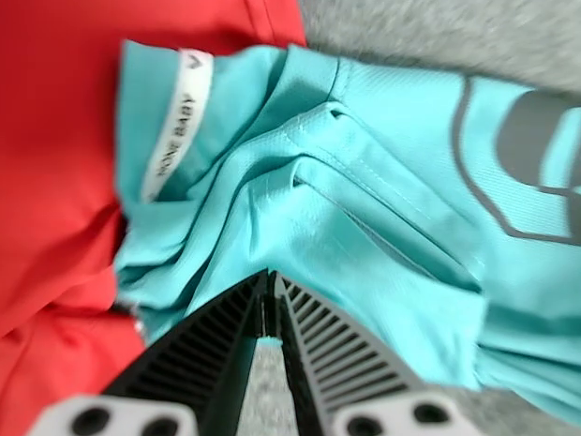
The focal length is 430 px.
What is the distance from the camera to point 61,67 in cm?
14.6

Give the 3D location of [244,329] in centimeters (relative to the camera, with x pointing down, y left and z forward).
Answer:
(2.8, 1.2, 10.6)

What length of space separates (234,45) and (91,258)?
0.097m

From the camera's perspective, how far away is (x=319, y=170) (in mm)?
163

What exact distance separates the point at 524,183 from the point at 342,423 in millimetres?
148

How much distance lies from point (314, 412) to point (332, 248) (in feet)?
0.301

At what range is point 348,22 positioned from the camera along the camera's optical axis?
0.166 m

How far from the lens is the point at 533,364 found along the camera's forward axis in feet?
0.629

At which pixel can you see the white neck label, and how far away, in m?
(178, 117), 0.152 m

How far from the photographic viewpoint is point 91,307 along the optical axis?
175 millimetres

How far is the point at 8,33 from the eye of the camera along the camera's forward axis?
142mm

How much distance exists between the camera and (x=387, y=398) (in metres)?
0.081

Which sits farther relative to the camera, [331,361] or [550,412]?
[550,412]

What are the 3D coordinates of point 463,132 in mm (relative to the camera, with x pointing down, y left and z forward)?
(-34, -69, 173)

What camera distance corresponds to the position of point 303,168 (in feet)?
0.528

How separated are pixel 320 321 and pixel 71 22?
0.425 feet

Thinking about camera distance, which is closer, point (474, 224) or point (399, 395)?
point (399, 395)
